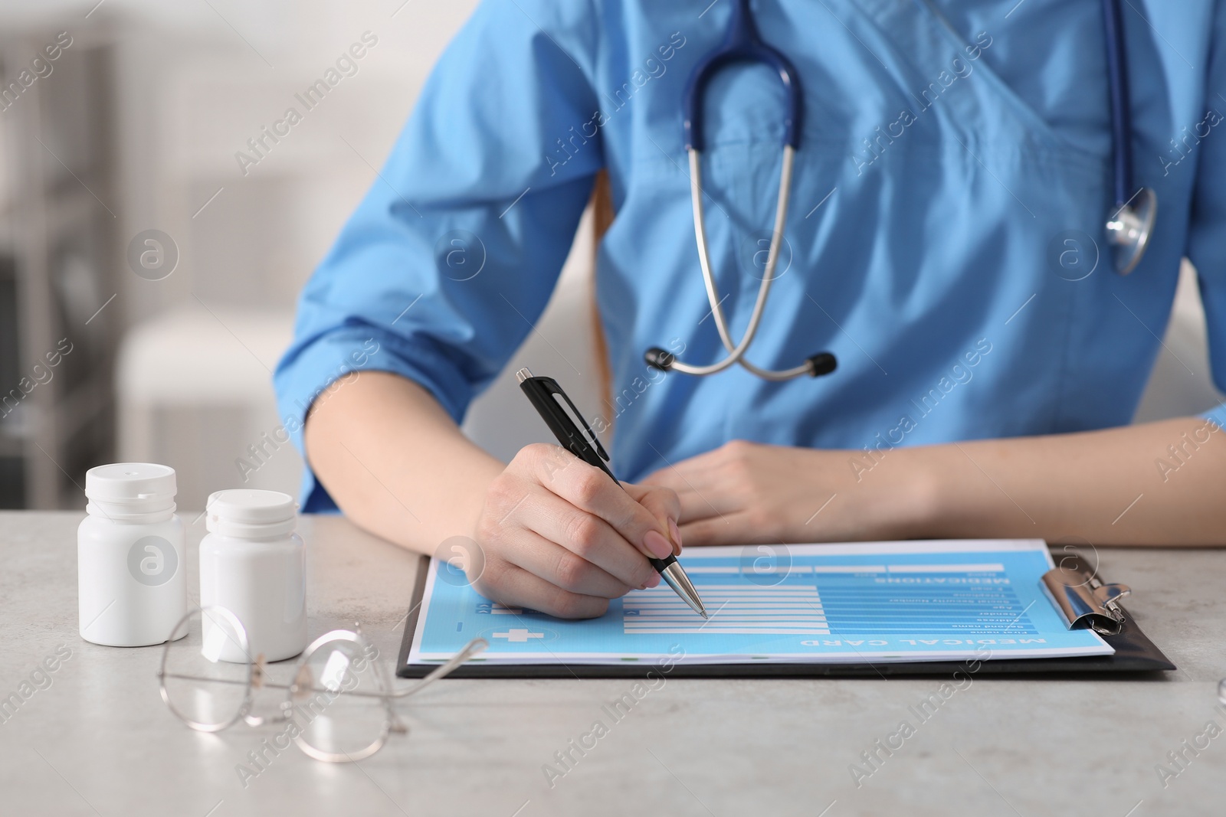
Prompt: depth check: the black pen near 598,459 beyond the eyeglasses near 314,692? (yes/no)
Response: yes

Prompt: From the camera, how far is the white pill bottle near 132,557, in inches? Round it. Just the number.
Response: 25

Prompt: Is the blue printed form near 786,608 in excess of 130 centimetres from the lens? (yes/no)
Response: no

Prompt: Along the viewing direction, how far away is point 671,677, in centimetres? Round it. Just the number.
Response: 63

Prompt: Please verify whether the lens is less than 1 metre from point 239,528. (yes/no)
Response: yes

